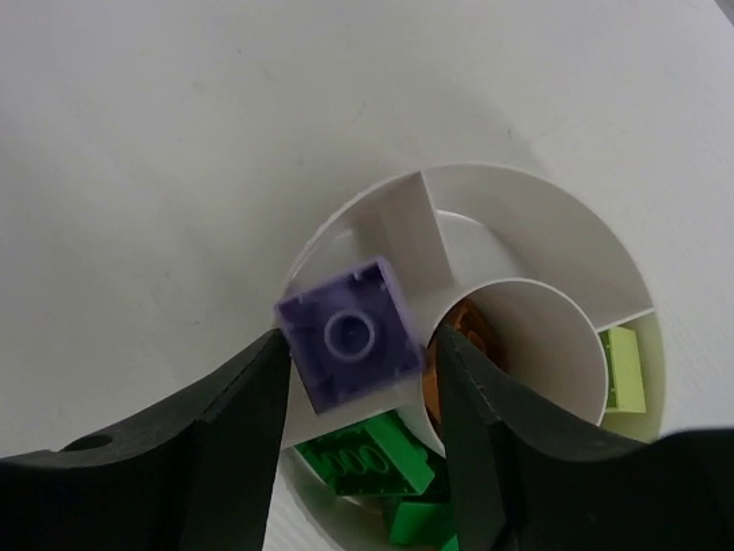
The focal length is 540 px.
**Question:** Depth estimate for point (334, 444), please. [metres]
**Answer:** The camera is 0.205 m from point (334, 444).

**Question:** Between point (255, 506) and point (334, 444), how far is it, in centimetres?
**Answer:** Estimated: 10.6 cm.

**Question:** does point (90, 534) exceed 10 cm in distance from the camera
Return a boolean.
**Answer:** False

